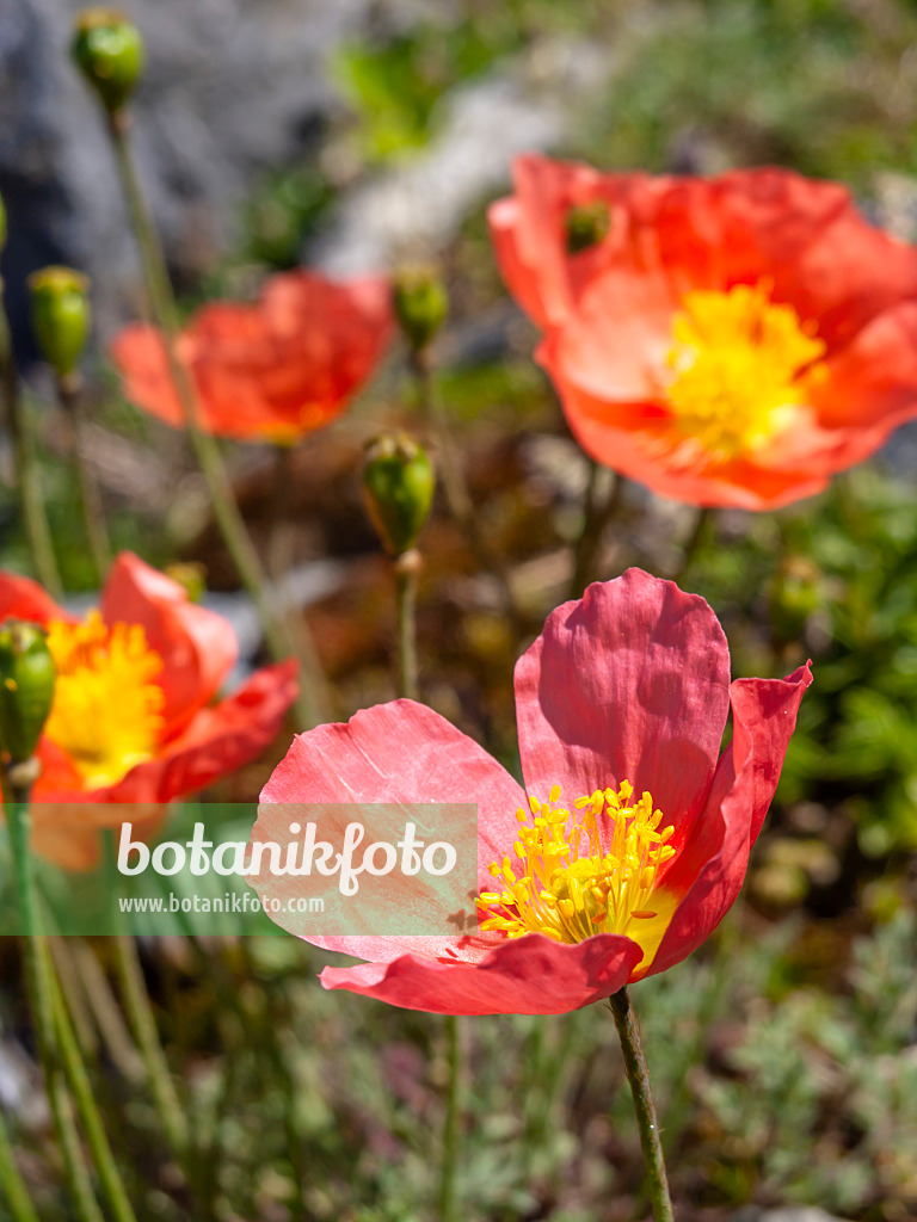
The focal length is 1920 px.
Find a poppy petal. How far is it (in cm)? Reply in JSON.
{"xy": [498, 977], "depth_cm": 16.1}
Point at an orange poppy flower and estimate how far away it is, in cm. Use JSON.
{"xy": [265, 357], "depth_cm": 32.2}
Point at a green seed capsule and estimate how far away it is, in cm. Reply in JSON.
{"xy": [398, 491], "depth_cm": 20.2}
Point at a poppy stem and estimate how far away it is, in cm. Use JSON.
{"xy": [201, 438], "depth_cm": 25.5}
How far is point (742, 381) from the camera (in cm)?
26.6
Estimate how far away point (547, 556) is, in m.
0.412
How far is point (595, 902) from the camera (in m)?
0.189
